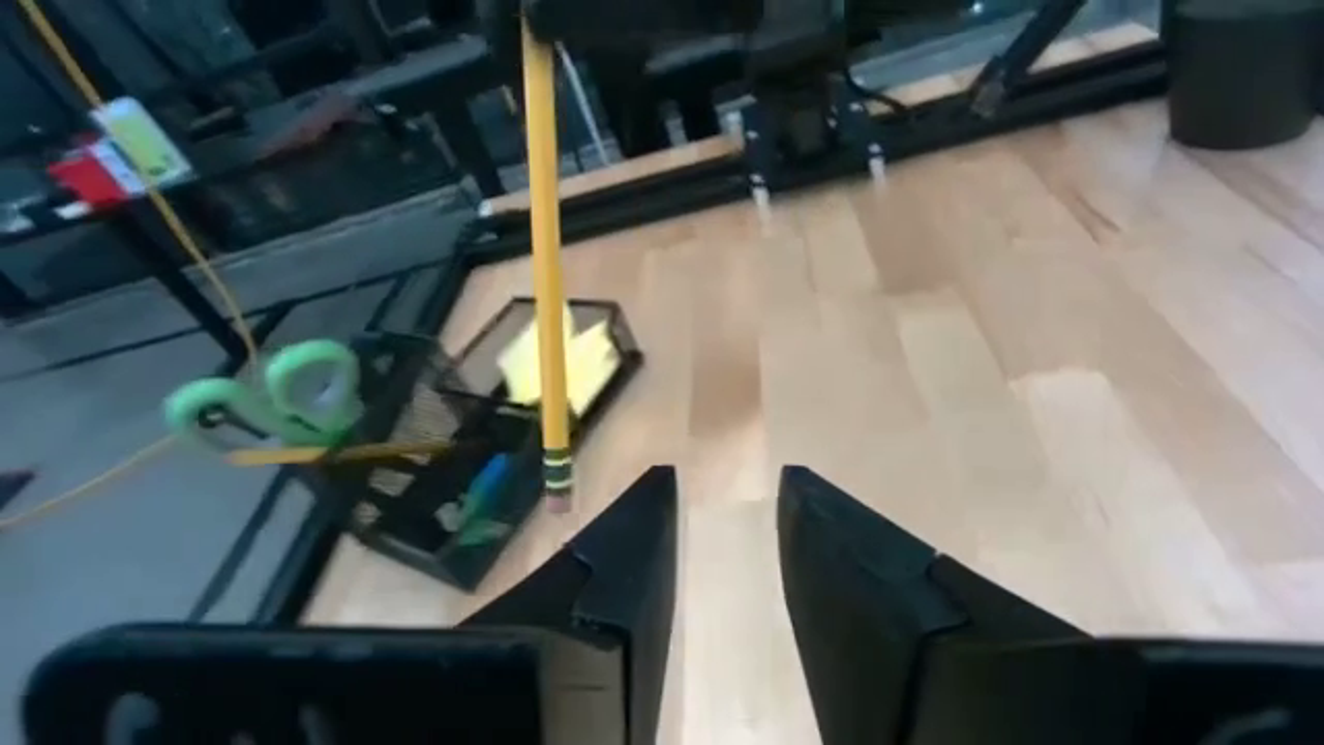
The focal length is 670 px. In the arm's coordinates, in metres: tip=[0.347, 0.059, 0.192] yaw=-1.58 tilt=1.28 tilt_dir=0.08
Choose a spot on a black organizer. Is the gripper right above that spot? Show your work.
Black organizer: at (425, 526)
Where the gripper would land: below the image
Gap right in the image ≈ -0.220 m
Gap up in the image ≈ 0.190 m
Image right, in the arm's axes = (cos(yaw), sin(yaw)) = (cos(-1.58), sin(-1.58)) = (-0.009, -1.000)
Image up, in the arm's axes = (-sin(yaw), cos(yaw)) = (1.000, -0.009)
Move = gap right * image right + gap up * image up = -0.220 * (-0.009, -1.000) + 0.190 * (1.000, -0.009) = (0.192, 0.218) m
Target = tip + move = (0.347, 0.059) + (0.192, 0.218) = (0.539, 0.277) m
Distance to move = sqrt(0.192^2 + 0.218^2) = 0.290 m
Lined up (within 0.02 m)? 0.290 >= 0.02, so no
